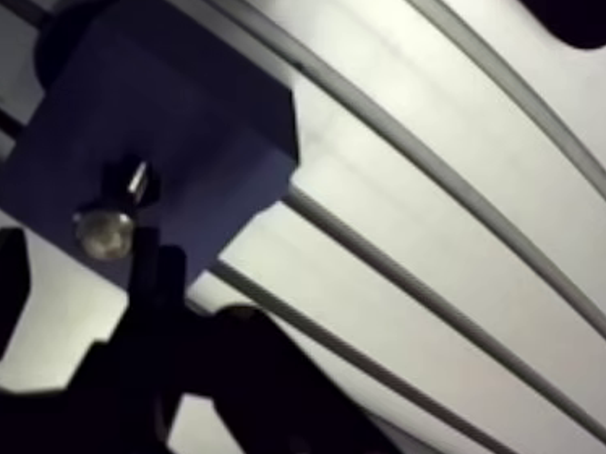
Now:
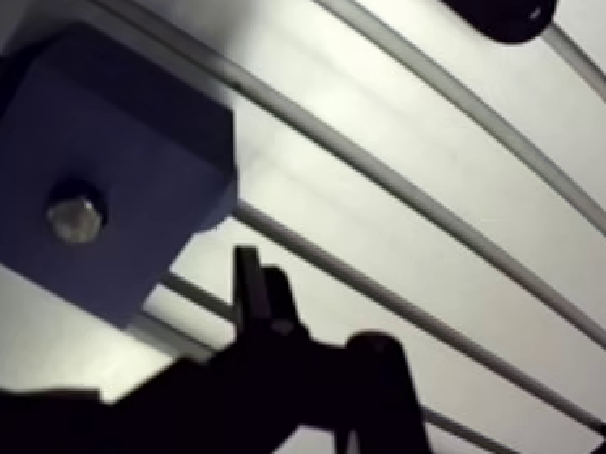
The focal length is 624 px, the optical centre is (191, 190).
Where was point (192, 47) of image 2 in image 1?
[254, 21]
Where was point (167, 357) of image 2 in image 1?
hidden
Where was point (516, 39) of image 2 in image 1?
[587, 45]
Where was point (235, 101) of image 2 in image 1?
[296, 80]
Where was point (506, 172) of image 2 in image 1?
[562, 181]
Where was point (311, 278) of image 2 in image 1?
[355, 272]
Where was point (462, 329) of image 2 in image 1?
[500, 338]
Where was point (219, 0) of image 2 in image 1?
out of view
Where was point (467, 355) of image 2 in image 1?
[501, 365]
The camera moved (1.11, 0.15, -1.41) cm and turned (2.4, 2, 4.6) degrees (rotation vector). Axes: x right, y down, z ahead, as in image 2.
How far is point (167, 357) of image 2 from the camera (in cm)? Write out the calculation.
Same point in image 1: hidden, so can't triangulate
Estimated depth ~ 30.9 cm
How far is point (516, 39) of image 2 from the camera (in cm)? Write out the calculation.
Same point in image 1: (587, 45)
Lens distortion: too large to triangulate
Estimated depth ~ 22.9 cm
